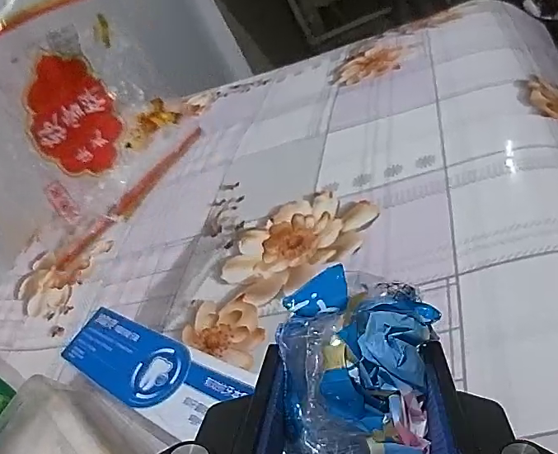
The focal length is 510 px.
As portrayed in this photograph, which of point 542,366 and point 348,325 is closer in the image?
point 348,325

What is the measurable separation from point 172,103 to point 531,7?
0.763 meters

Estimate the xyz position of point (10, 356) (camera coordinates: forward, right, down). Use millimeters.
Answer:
(415, -255, 116)

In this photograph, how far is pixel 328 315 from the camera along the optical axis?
11.0cm

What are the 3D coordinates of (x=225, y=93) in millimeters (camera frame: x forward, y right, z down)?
(662, -75, -177)

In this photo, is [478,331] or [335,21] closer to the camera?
[478,331]

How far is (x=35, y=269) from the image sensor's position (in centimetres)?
50.6

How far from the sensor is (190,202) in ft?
1.495

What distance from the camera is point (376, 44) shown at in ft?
1.808

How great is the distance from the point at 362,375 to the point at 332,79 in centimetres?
47.0

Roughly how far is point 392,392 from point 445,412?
1.6cm

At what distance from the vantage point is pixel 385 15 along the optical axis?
138.3 centimetres

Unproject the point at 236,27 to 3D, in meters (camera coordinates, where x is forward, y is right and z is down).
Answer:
(1.136, -0.112, -0.469)

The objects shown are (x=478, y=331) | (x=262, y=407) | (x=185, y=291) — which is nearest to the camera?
(x=262, y=407)

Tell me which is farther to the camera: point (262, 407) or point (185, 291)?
point (185, 291)

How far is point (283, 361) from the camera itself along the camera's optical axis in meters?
0.108

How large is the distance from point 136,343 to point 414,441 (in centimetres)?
21.5

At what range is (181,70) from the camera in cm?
100.0

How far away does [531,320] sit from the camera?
207 mm

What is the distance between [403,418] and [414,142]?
29.2cm

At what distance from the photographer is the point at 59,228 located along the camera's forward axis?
551 millimetres

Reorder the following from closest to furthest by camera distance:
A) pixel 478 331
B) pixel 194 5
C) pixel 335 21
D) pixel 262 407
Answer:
pixel 262 407 → pixel 478 331 → pixel 194 5 → pixel 335 21

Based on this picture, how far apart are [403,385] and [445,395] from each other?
0.012 m
